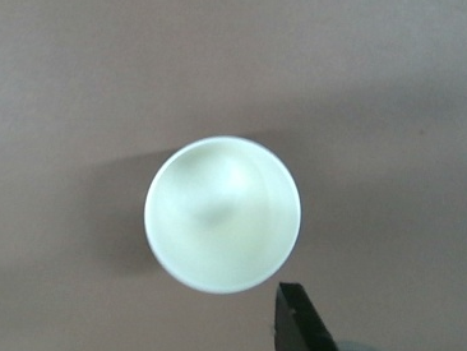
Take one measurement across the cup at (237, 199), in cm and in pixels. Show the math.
True size: about 8.0 cm
Opposite edges: (166, 271), (278, 159)
Apparent size = sqrt((278 - 166)^2 + (271 - 159)^2) = 158 px
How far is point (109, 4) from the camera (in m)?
0.320
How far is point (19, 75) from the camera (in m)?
0.320
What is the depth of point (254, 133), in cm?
32.6
